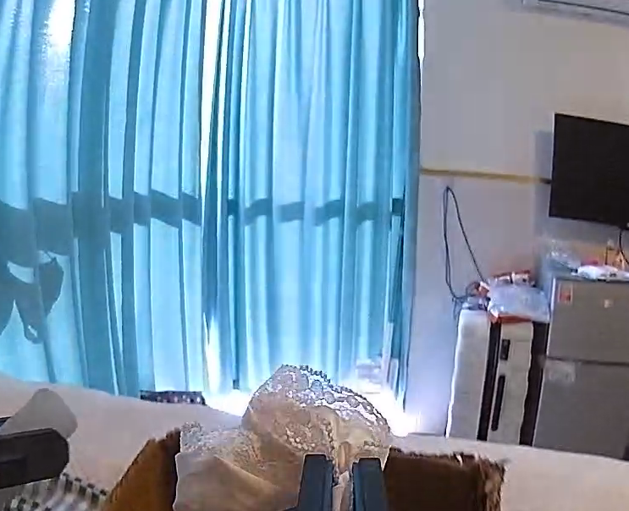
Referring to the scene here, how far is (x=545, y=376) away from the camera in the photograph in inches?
64.22

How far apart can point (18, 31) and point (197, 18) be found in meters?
1.052

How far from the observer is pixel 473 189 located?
201.7 centimetres

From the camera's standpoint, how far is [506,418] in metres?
1.661

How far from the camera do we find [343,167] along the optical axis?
2.221m

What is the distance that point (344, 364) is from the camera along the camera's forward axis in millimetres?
2293

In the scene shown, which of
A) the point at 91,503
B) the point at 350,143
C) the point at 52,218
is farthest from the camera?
the point at 350,143

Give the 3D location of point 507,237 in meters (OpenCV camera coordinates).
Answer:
(0.766, -0.088, 1.992)

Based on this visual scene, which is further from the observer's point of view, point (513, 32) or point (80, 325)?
point (513, 32)

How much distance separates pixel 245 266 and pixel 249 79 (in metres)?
0.852

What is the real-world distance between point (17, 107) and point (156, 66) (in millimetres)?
735

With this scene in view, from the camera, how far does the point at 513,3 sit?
189.2 centimetres

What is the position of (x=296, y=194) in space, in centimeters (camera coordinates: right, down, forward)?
(-7.8, -27.0, 228.0)

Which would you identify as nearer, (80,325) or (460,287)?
(80,325)

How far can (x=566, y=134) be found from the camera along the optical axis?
182.6cm

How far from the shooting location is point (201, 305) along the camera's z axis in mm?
2251

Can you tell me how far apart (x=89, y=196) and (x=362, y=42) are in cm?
133.1

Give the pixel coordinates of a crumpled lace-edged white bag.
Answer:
(286, 442)
